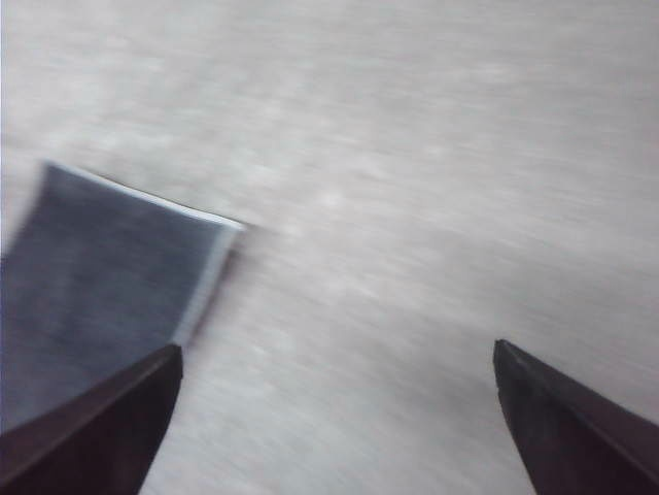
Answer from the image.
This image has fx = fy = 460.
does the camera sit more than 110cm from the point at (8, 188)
no

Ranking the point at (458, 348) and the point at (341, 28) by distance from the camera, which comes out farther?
the point at (341, 28)

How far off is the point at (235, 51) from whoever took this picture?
48.3cm

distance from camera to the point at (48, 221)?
41.8cm

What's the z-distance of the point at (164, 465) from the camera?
28.2cm

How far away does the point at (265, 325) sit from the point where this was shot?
31.4cm

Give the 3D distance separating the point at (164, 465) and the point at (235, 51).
39.0cm

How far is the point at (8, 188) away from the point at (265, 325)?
32.9cm

